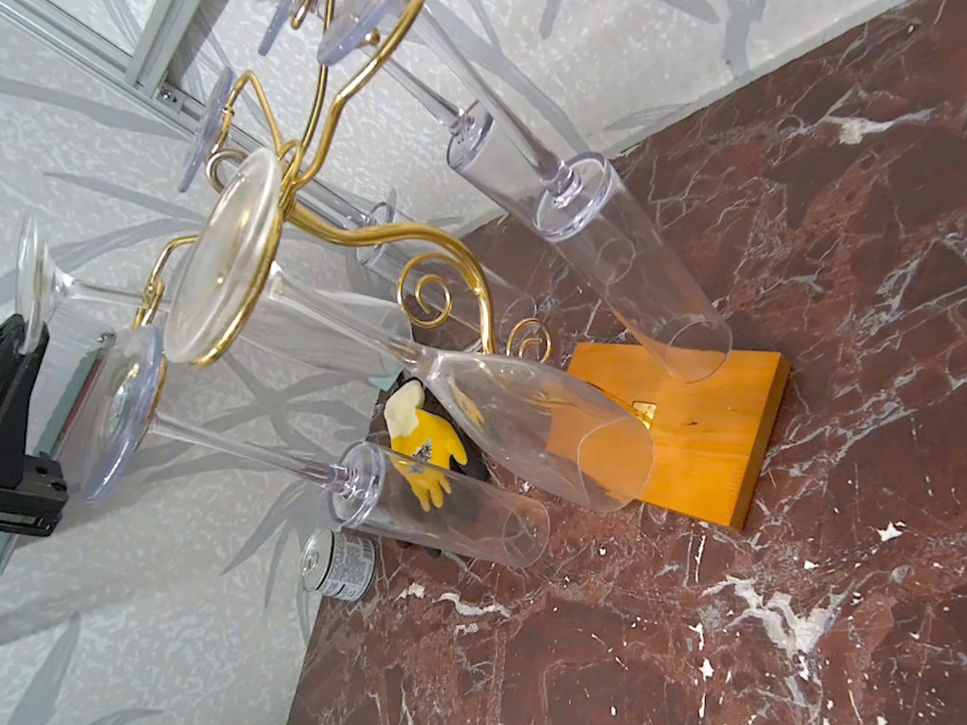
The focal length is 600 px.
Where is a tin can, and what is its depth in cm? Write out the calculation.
Position in the image: (338, 560)
Endpoints: (303, 559), (374, 570)
Size in pixels = √((374 - 303)² + (570 - 559)²) = 72 px
Actual size ≈ 8.8 cm
Depth = focal length · actual size / size in pixels = 600 · 8.8 / 72 = 73.3 cm
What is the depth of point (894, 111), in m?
0.44
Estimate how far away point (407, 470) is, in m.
0.32
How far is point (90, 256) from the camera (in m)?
0.70
